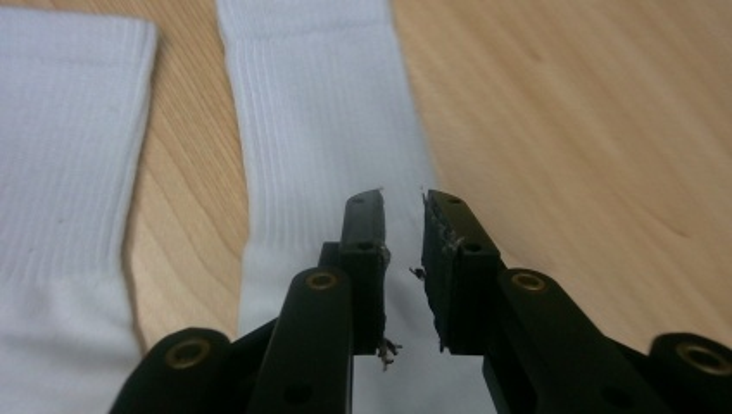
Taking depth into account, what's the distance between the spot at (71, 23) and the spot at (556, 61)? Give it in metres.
0.204 metres.

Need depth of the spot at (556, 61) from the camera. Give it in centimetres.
17.2 centimetres.

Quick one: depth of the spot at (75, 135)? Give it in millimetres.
134 millimetres.

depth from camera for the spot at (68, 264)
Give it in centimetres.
12.5 centimetres.

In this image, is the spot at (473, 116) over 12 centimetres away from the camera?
Yep.

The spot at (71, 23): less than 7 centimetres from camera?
Nope.

